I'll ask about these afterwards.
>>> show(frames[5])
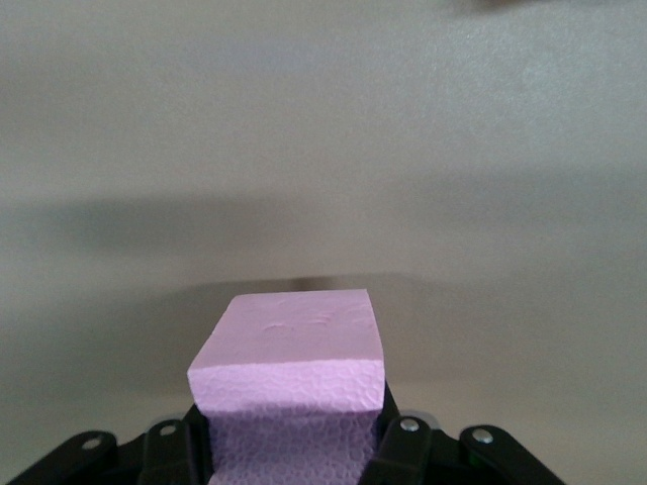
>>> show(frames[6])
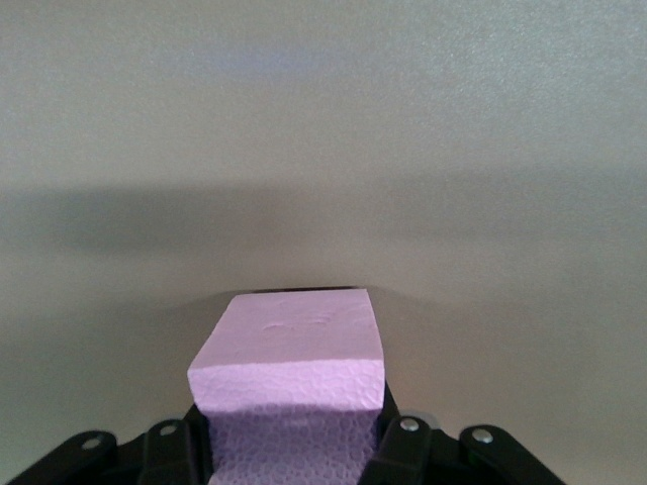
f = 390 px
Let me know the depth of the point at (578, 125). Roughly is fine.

Roughly 16 centimetres

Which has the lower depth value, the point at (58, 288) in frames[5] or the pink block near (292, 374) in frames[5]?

The pink block near (292, 374) in frames[5]

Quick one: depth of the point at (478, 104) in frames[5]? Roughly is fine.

Roughly 20 centimetres

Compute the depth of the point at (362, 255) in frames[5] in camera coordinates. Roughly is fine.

Roughly 22 centimetres

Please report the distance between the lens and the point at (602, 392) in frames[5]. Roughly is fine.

Roughly 24 centimetres

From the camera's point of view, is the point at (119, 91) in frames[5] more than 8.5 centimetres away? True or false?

True

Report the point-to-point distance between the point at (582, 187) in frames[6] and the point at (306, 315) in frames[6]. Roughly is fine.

Roughly 13 centimetres

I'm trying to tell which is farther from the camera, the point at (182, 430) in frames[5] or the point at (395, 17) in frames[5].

The point at (395, 17) in frames[5]

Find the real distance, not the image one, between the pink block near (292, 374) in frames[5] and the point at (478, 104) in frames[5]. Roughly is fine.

Roughly 16 centimetres

